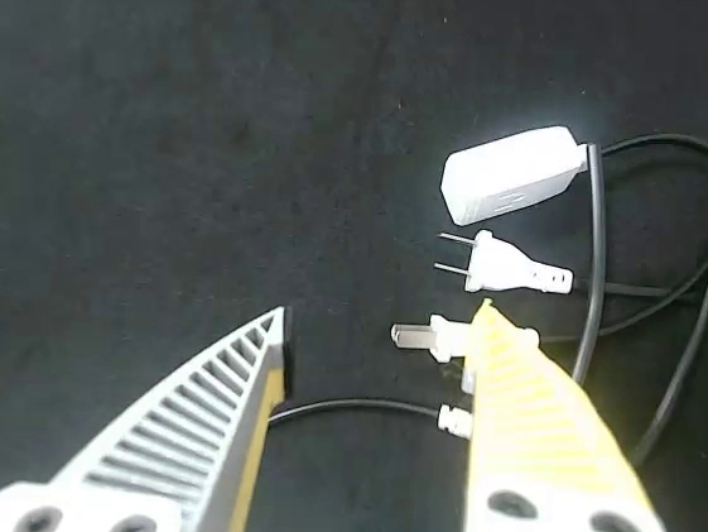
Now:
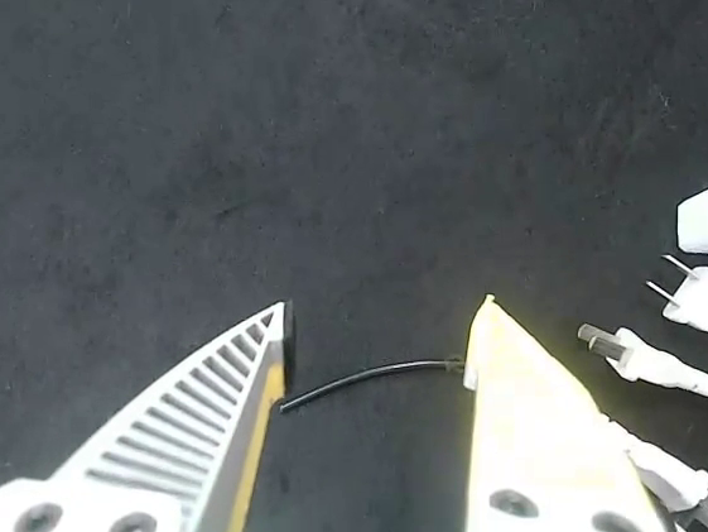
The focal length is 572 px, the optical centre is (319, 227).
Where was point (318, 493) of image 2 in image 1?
out of view
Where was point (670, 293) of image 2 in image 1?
[463, 268]
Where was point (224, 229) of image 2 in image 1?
[24, 372]
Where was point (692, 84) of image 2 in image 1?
[412, 82]
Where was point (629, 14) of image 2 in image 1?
[340, 46]
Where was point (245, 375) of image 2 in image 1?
on the gripper
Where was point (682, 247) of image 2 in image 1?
[455, 221]
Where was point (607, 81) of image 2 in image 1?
[341, 106]
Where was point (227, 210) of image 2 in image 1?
[23, 351]
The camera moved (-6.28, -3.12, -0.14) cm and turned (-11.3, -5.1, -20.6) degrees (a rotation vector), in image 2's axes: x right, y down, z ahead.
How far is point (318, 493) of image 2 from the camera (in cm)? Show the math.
Same point in image 1: out of view, so can't triangulate
Estimated depth ≈ 22.9 cm
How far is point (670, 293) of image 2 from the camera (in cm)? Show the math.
Same point in image 1: (463, 268)
Lens distortion: small
Corrected for the turn = (463, 268) rotated by (11.3, 5.1, 20.6) degrees = (513, 215)
Shift in x = 513 - 670 = -157 px
Pixels from centre = 513 - 319 = 194 px
Depth = (focal length · move right - pixels from centre · move ahead) / shift = (572 · (-6.28) - 194 · (-0.14)) / (-157) = (-3592.16 - (-27.16)) / (-157) = -3565 / (-157) = 22.7 cm
